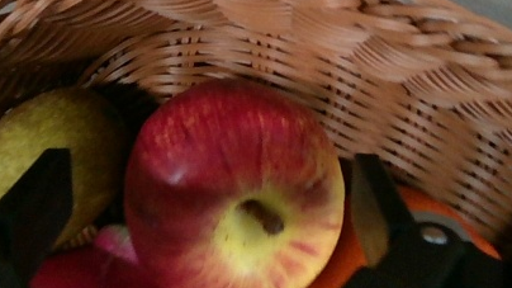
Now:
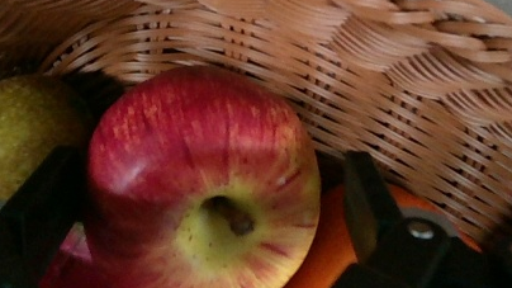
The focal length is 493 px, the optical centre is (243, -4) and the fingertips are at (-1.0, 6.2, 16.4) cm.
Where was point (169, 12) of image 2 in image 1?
[199, 28]
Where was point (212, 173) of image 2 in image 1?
[246, 179]
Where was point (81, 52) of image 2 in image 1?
[117, 66]
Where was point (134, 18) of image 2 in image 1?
[167, 34]
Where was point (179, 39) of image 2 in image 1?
[209, 53]
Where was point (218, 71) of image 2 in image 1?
[247, 84]
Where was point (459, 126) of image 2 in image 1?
[472, 132]
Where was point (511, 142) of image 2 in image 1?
out of view
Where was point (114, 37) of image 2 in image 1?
[148, 52]
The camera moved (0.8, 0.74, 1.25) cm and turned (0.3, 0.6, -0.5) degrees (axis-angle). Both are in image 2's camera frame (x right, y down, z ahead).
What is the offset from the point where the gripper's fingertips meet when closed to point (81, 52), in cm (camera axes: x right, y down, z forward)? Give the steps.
Match in image 1: (117, 66)
Lens distortion: small
Without the rotation = (117, 66) rotated by (-0.3, -0.6, 0.5) degrees = (111, 68)
Parallax in x = 111 - 81 = 30 px
Pixels from centre = 111 - 243 = -132 px
Depth = (focal length · move right - pixels from centre · move ahead) / parallax = (493 · 0.8 - (-132) · 1.25) / 30 = (394.4 - (-165)) / 30 = 559.4 / 30 = 18.6 cm
Right of the camera = (x - centre x) · depth / focal length = (81 - 243) · 18.6 / 493 = -6.1 cm
Down from the camera = (y - centre y) · depth / focal length = (52 - (-4)) · 18.6 / 493 = 2.1 cm
From the fingertips = (right, down, depth) - fingertips = (-6.1, 2.1, 18.6) - (-1.0, 6.2, 16.4) = (-5.1, -4.1, 2.2) cm
If I closed now, would that point be between the fingertips? no
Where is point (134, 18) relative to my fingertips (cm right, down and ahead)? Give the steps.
Match in image 1: (167, 34)
Lens distortion: small
Without the rotation = (167, 34) rotated by (-0.3, -0.6, 0.5) degrees = (161, 36)
Parallax in x = 161 - 134 = 27 px
Pixels from centre = 161 - 243 = -82 px
Depth = (focal length · move right - pixels from centre · move ahead) / parallax = (493 · 0.8 - (-82) · 1.25) / 27 = (394.4 - (-102.5)) / 27 = 496.9 / 27 = 18.4 cm
Right of the camera = (x - centre x) · depth / focal length = (134 - 243) · 18.4 / 493 = -4.1 cm
Down from the camera = (y - centre y) · depth / focal length = (18 - (-4)) · 18.4 / 493 = 0.8 cm
From the fingertips = (right, down, depth) - fingertips = (-4.1, 0.8, 18.4) - (-1.0, 6.2, 16.4) = (-3.1, -5.4, 2.0) cm
If I closed now, would that point be between the fingertips? no
